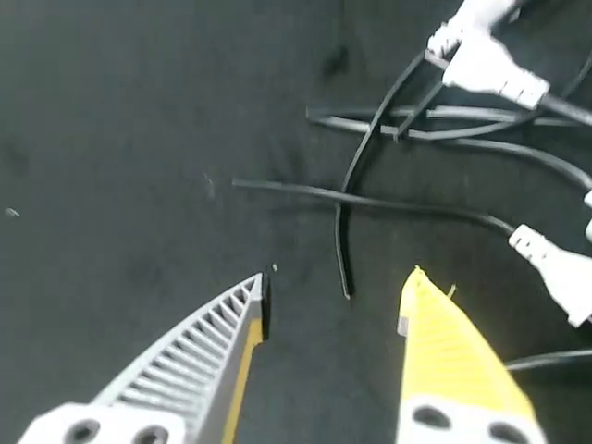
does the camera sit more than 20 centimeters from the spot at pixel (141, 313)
yes
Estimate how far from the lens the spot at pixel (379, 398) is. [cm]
18.2
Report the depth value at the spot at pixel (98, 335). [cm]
24.6
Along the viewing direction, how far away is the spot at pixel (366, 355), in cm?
18.7
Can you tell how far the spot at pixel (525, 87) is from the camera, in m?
0.165
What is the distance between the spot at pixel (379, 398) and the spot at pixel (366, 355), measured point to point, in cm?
1.8
